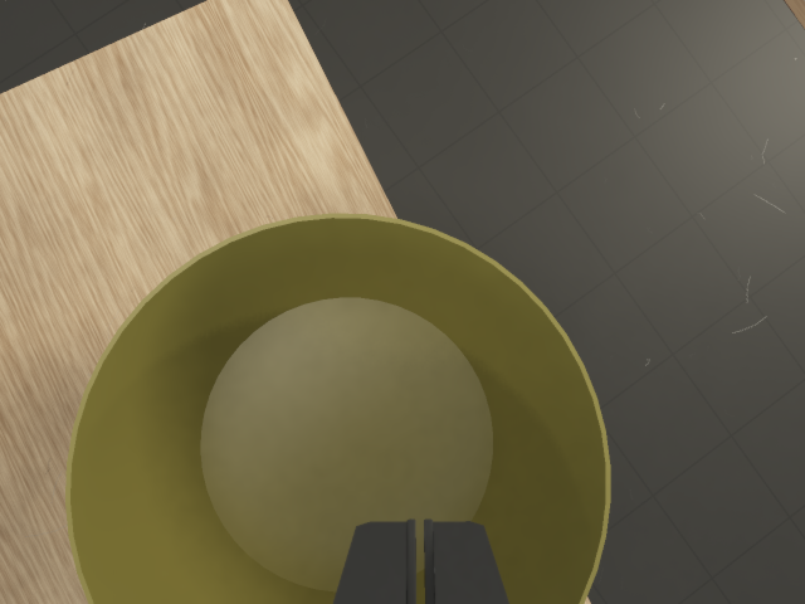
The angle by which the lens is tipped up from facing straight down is 5°.
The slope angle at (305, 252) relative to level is 78°.
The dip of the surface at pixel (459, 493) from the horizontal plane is 0°.
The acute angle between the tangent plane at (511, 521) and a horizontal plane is 69°.
